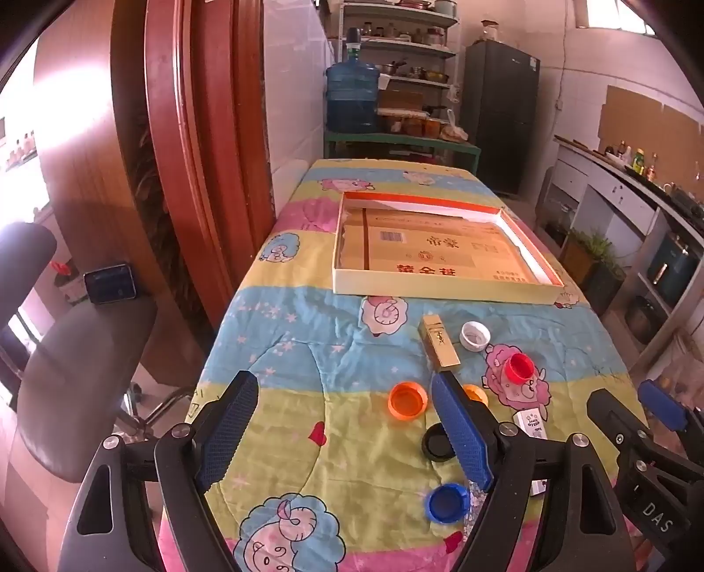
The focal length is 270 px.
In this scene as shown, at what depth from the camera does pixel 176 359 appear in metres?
0.616

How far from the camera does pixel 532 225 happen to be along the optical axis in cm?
169.8

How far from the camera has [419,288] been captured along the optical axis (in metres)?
0.285

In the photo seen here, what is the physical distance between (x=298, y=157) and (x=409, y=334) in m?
0.521

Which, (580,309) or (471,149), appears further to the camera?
(471,149)

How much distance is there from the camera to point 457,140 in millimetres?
1151

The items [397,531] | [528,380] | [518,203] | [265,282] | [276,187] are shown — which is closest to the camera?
[397,531]

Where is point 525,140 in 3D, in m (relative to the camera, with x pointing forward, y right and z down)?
(1.734, 1.609, -1.460)

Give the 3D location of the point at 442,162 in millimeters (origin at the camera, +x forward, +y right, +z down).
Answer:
(2137, 870, -1274)

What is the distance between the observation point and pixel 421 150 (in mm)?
1921

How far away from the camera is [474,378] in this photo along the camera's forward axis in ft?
0.719

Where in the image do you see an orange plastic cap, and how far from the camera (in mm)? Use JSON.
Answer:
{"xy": [406, 399], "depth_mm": 204}

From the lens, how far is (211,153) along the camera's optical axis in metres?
0.279

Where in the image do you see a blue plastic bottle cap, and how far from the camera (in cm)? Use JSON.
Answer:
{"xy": [447, 502], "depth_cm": 13.8}

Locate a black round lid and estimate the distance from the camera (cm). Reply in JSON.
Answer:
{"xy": [435, 442], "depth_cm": 17.3}

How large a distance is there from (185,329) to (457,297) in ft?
1.780

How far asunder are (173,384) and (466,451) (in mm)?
915

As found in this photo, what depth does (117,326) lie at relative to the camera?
1.225 ft

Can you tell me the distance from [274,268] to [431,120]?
1323mm

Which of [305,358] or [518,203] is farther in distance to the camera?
[518,203]
